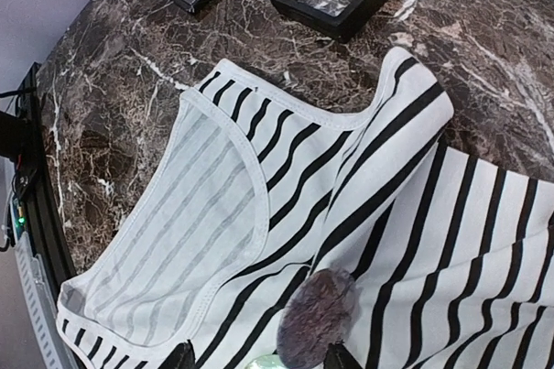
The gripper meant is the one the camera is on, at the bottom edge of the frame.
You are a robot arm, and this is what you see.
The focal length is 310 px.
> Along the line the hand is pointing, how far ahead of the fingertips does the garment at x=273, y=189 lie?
Around 109 millimetres
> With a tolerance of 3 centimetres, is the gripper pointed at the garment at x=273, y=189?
Yes
